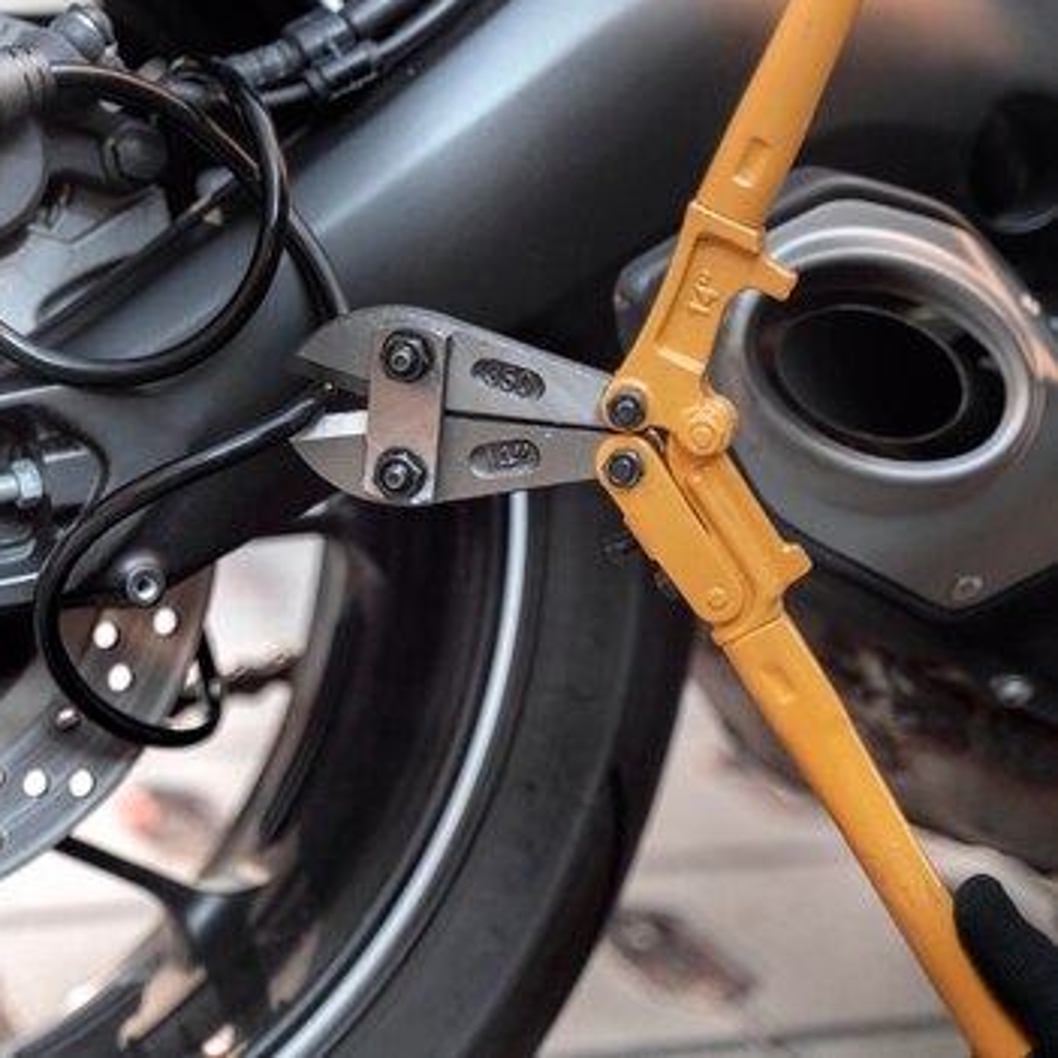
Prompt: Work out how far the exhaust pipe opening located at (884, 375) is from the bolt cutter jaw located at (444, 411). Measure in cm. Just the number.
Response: 16.1

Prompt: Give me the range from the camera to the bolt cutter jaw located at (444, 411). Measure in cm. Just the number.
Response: 94.8

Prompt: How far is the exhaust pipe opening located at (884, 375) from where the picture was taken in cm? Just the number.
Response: 102.8

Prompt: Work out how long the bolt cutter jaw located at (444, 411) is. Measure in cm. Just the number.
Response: 8.7

